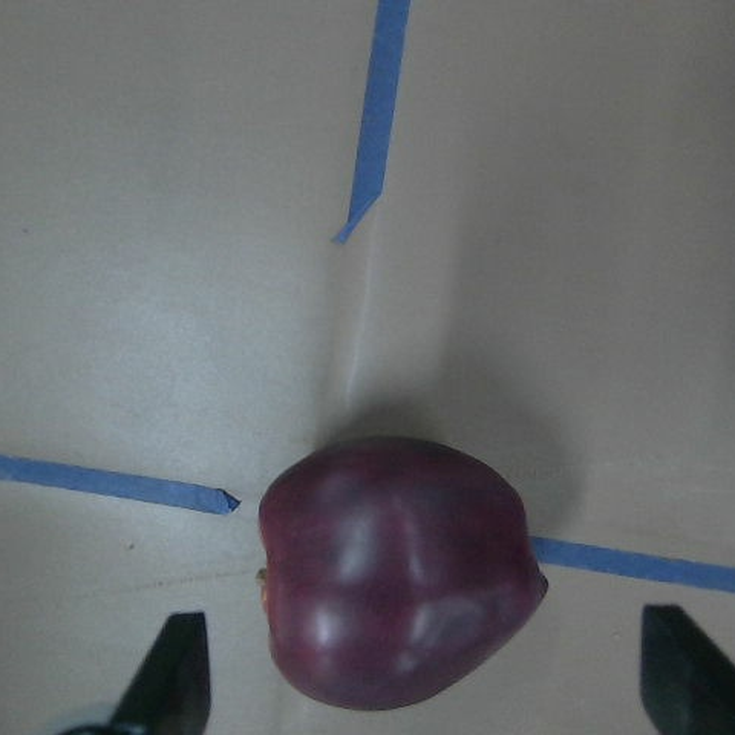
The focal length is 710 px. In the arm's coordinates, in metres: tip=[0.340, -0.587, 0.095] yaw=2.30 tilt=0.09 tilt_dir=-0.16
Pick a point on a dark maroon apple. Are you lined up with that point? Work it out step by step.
Dark maroon apple: pixel (395, 576)
Spot straight below the gripper: (419, 559)
Gap right in the picture ≈ -0.007 m
Gap up in the picture ≈ -0.005 m
Picture right, in the arm's axes = (cos(yaw), sin(yaw)) = (cos(2.30), sin(2.30)) = (-0.666, 0.746)
Picture up, in the arm's axes = (-sin(yaw), cos(yaw)) = (-0.746, -0.666)
Move = gap right · picture right + gap up · picture up = -0.007 · (-0.666, 0.746) + (-0.005) · (-0.746, -0.666) = (0.008, -0.002) m
Target = tip + move = (0.340, -0.587) + (0.008, -0.002) = (0.348, -0.589) m
Length of the move = √(0.008² + (-0.002)²) = 0.008 m
Lined up (within 0.02 m)? 0.008 < 0.02, so yes
